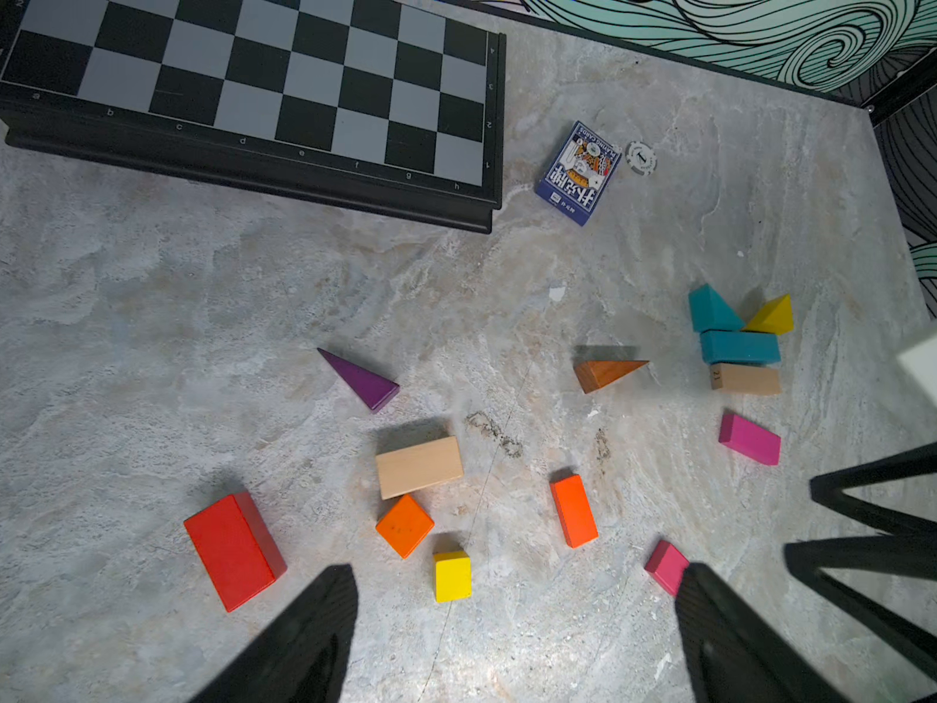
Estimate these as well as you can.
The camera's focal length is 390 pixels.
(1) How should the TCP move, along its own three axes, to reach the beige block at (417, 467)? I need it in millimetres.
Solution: 68 millimetres to the left, 103 millimetres down, 155 millimetres forward
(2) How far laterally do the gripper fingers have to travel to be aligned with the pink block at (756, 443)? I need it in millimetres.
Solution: 243 millimetres to the right
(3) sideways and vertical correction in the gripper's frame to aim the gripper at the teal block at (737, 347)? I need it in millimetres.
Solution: 233 millimetres to the right, 87 millimetres down
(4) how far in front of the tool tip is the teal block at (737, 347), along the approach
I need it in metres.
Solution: 0.306 metres
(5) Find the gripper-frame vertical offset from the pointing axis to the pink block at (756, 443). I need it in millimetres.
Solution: 159 millimetres down
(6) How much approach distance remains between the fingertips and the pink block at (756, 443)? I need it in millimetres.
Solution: 251 millimetres
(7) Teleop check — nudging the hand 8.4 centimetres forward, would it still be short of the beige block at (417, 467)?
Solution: yes
